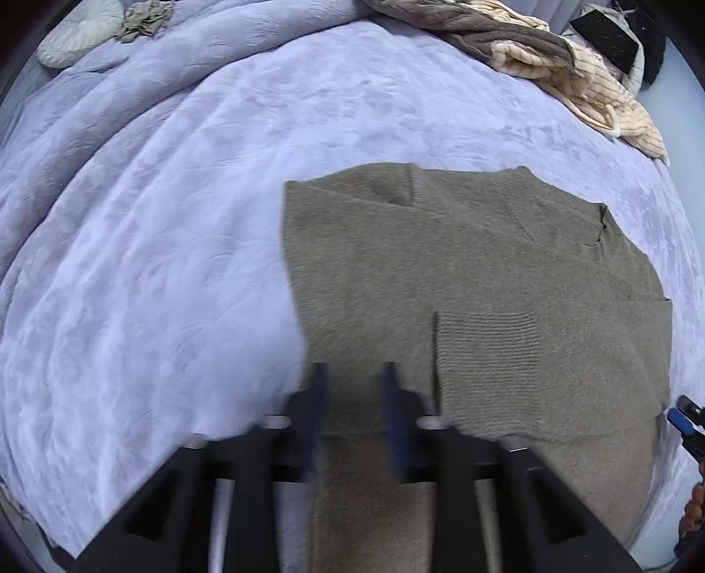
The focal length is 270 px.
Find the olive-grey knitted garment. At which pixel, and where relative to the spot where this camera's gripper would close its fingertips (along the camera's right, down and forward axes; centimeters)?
[476,282], offset (7.8, -4.5, 3.1)

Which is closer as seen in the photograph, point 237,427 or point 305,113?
point 237,427

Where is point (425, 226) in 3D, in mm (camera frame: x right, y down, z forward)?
(47, -47, 170)

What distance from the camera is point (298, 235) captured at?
165 millimetres

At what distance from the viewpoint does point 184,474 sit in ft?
0.17

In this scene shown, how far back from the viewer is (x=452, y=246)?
168mm

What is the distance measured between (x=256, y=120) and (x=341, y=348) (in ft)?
0.66

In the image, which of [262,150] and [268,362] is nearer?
[268,362]

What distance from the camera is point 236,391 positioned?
5.68 inches

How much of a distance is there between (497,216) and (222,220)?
20.0 centimetres

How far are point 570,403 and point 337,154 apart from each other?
261 millimetres

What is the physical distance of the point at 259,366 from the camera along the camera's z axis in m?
0.15

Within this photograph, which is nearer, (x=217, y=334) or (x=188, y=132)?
(x=217, y=334)

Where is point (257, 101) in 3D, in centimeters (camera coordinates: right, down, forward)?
(-9.1, -18.4, 19.2)

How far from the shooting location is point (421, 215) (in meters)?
0.17

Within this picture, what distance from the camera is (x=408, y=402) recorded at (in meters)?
0.09

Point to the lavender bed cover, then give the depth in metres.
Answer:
(154,264), 0.155 metres

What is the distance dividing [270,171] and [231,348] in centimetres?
12.8

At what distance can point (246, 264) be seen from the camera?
0.16m
